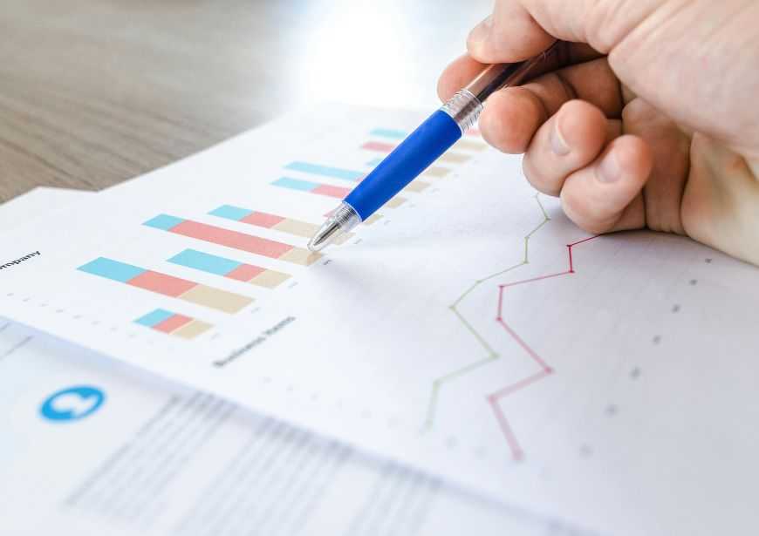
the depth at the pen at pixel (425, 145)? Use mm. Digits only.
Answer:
318
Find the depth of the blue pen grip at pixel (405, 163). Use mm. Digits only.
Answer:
316
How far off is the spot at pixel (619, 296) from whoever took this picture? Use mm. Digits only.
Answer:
280
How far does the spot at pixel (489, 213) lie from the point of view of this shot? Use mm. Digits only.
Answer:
327
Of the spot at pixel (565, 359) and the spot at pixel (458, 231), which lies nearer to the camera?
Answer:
spot at pixel (565, 359)
